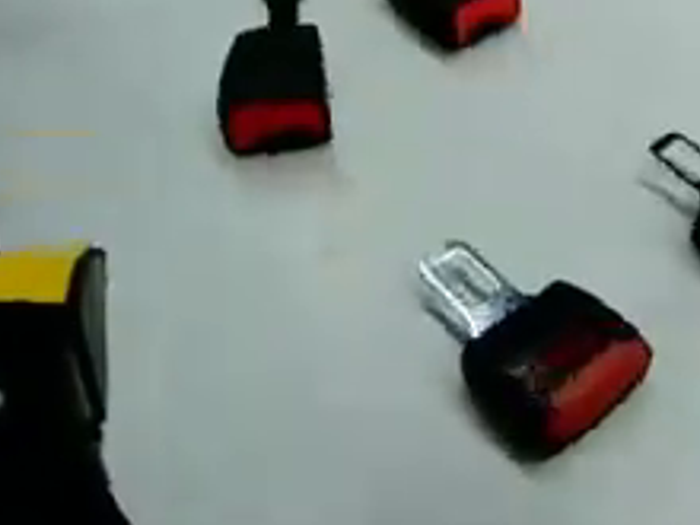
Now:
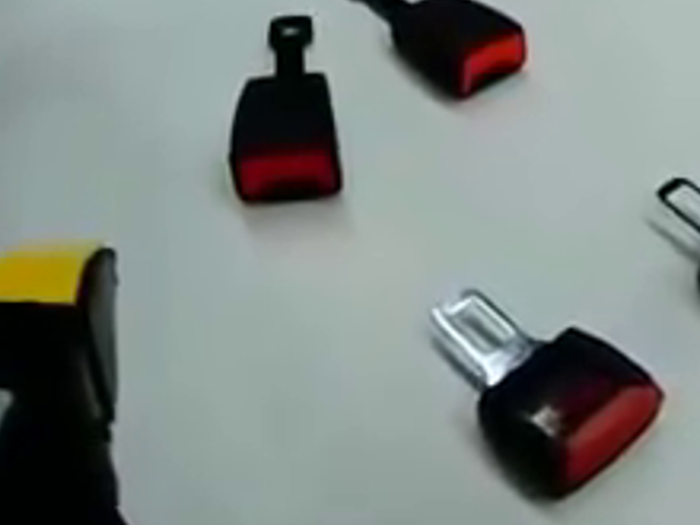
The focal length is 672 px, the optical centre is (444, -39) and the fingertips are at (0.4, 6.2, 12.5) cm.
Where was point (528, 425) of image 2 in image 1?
[513, 382]
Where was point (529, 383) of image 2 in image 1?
[514, 337]
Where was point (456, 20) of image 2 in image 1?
out of view
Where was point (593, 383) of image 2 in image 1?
[580, 338]
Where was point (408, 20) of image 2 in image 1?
out of view
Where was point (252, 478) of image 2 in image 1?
[245, 443]
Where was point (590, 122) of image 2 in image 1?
[586, 76]
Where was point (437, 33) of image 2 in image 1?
out of view
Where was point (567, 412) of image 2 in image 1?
[554, 368]
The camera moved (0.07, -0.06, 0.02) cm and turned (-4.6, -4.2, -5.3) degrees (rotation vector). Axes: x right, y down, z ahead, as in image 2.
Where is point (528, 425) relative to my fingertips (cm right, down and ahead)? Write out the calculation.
Match in image 1: (513, 382)
Lens distortion: too large to triangulate
Depth ≈ 16.7 cm
Right of the camera ≈ 2.5 cm
Down from the camera ≈ 14.1 cm
Offset = (right, down, depth) - fingertips = (2.5, 14.1, 16.7) - (0.4, 6.2, 12.5) = (2.1, 7.9, 4.2) cm
Would closing now pinch that exact spot? no
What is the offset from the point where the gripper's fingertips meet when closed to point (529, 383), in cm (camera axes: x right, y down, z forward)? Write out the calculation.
Match in image 1: (514, 337)
Lens distortion: too large to triangulate
Depth ≈ 18.0 cm
Right of the camera ≈ 2.7 cm
Down from the camera ≈ 13.3 cm
Offset = (right, down, depth) - fingertips = (2.7, 13.3, 18.0) - (0.4, 6.2, 12.5) = (2.3, 7.1, 5.5) cm
Would closing now pinch that exact spot? no
